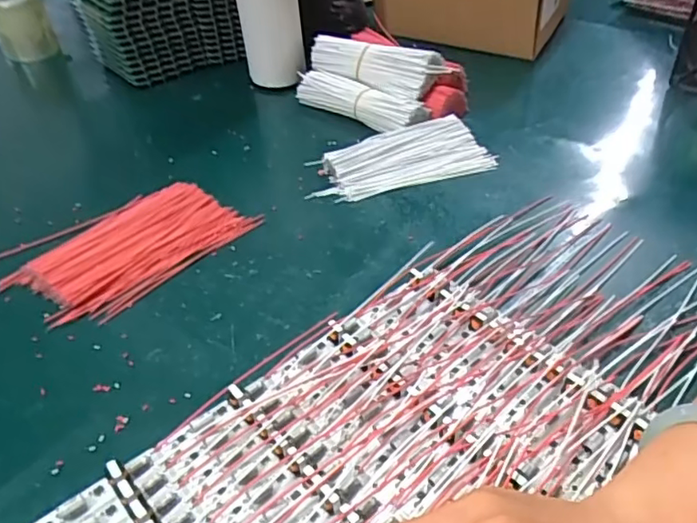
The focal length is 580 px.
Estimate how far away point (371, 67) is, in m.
0.576
